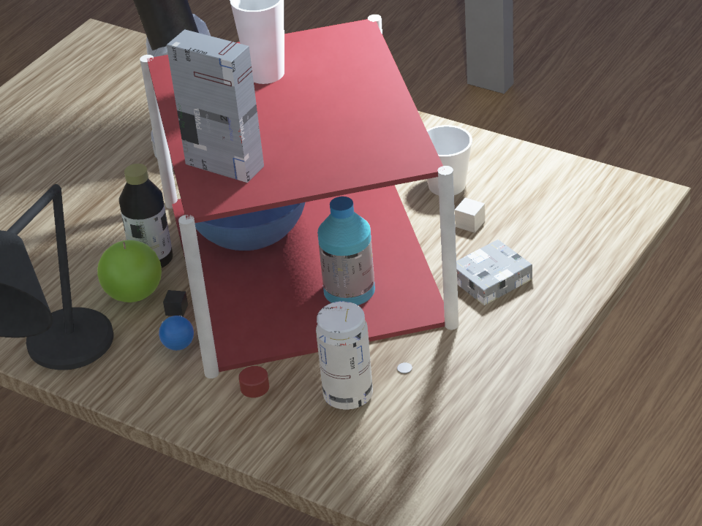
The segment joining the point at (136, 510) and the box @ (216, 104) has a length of one hundred twenty-seven centimetres.
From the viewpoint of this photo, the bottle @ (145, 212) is two hundred twenty-two centimetres away.
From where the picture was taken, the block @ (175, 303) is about two hundred eighteen centimetres away.
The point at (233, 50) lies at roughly one hundred ninety-one centimetres from the camera.
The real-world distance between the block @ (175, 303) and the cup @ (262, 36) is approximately thirty-six centimetres.
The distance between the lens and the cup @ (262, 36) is two hundred twelve centimetres.
